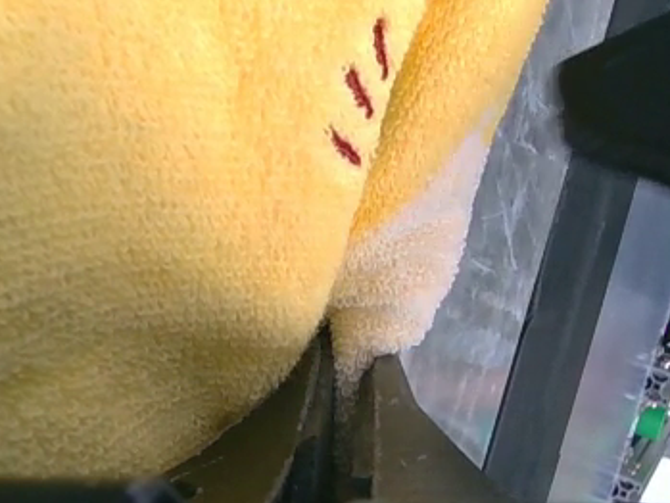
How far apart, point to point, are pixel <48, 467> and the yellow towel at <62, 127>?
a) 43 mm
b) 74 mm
a
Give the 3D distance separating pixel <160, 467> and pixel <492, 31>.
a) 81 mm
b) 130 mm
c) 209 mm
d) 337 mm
a
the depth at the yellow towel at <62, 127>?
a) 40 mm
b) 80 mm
b
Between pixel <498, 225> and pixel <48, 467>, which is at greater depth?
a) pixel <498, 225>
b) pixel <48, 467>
a
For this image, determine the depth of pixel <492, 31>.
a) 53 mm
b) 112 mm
b
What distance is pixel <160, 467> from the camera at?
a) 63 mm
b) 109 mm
b
